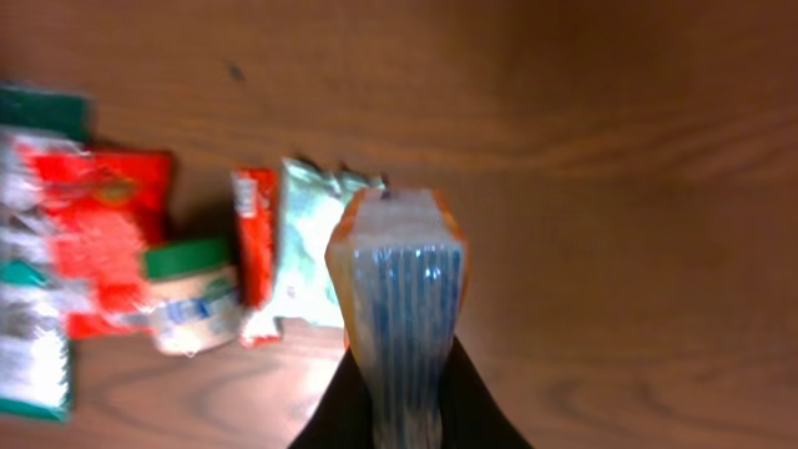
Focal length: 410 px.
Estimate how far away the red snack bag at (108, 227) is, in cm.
34.8
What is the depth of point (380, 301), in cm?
7.0
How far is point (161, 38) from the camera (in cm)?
34.4
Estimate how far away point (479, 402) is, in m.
0.06
